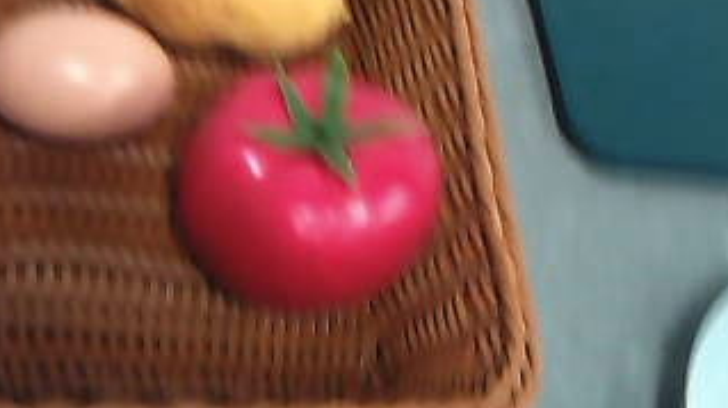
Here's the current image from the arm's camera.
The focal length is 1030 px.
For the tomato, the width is three inches.
